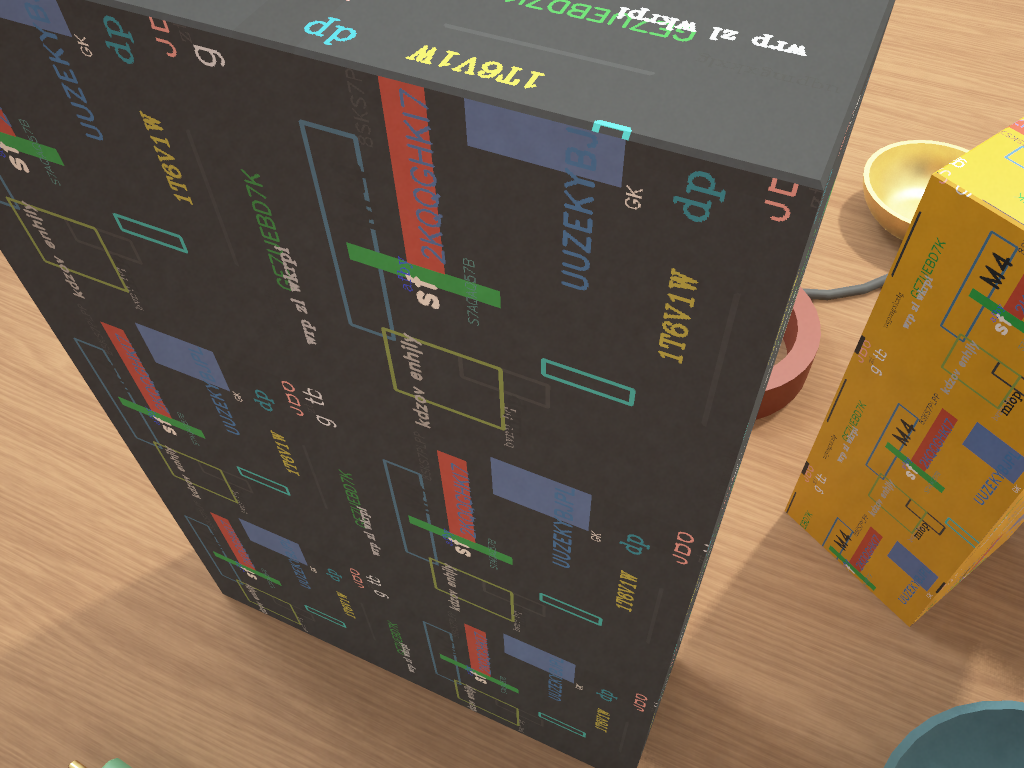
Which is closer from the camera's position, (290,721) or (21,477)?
(290,721)

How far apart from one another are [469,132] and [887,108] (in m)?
0.560

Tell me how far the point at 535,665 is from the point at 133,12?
8.72 inches

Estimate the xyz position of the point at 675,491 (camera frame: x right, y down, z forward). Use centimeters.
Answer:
(3.3, 2.2, 17.9)

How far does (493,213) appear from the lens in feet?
0.467

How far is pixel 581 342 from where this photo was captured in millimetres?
157

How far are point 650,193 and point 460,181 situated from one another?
3.2 cm

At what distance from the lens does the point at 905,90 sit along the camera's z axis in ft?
2.022

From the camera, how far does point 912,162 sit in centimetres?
54.1

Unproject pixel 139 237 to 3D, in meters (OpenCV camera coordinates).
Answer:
(-0.082, -0.032, 0.196)

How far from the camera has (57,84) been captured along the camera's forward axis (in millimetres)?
167

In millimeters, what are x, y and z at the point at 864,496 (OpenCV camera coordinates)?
(143, 46, 360)

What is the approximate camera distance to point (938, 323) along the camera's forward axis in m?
0.285

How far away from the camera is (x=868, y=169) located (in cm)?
52.0

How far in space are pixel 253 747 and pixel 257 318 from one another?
228 mm

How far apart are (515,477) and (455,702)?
0.195 m

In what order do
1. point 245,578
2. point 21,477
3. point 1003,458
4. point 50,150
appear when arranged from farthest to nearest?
point 21,477 → point 245,578 → point 1003,458 → point 50,150

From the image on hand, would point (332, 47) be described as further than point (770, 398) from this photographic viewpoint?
No

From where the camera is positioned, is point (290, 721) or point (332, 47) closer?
point (332, 47)

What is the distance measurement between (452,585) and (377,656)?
0.112 m

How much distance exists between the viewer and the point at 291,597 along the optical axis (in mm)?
353

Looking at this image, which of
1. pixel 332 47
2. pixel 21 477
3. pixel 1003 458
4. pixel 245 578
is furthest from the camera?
pixel 21 477

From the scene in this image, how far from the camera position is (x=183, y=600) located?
1.294ft
